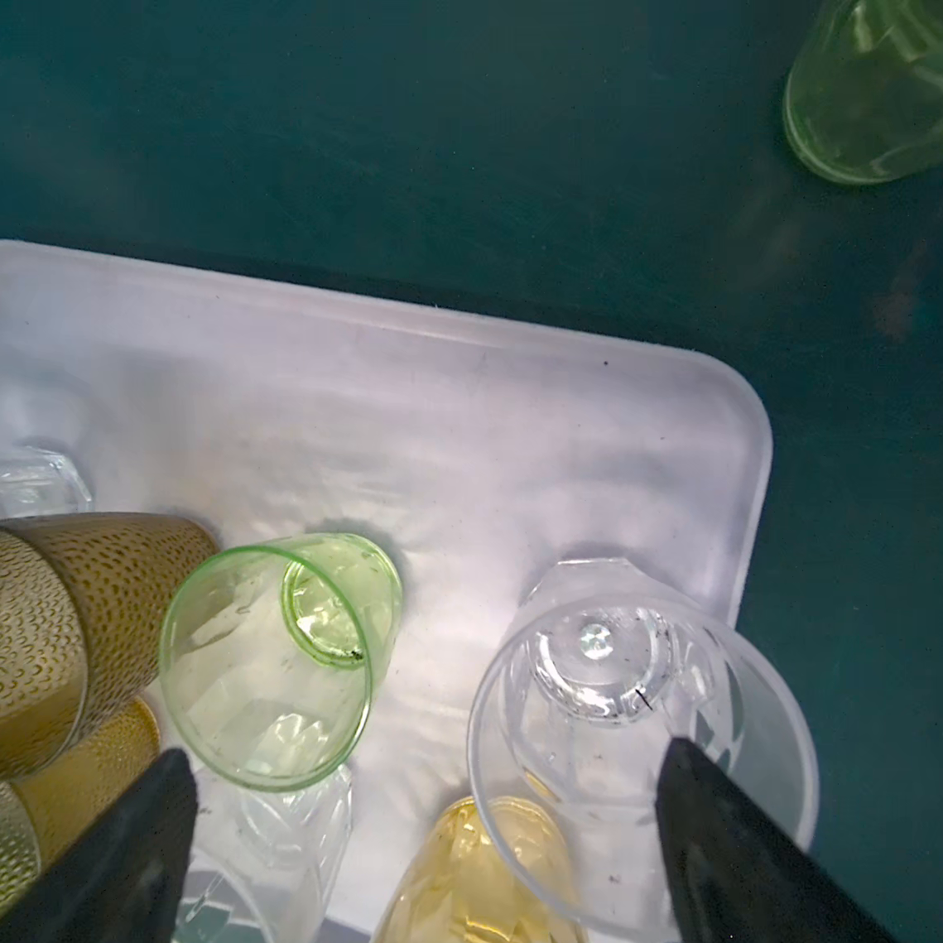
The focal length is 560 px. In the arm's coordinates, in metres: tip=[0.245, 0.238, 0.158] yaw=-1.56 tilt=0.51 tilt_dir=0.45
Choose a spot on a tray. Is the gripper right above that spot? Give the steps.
Tray: pixel (252, 405)
Spot straight below the gripper: (485, 579)
Offset right in the image ≈ -0.107 m
Offset up in the image ≈ 0.071 m
Image right, in the arm's axes = (cos(yaw), sin(yaw)) = (cos(-1.56), sin(-1.56)) = (0.011, -1.000)
Image up, in the arm's axes = (-sin(yaw), cos(yaw)) = (1.000, 0.011)
Move = offset right × image right + offset up × image up = -0.107 × (0.011, -1.000) + 0.071 × (1.000, 0.011) = (0.070, 0.108) m
Target = tip + move = (0.245, 0.238) + (0.070, 0.108) = (0.315, 0.346) m
Distance to move = √(0.070² + 0.108²) = 0.129 m
Lined up (within 0.02 m)? 0.129 ≥ 0.02, so no
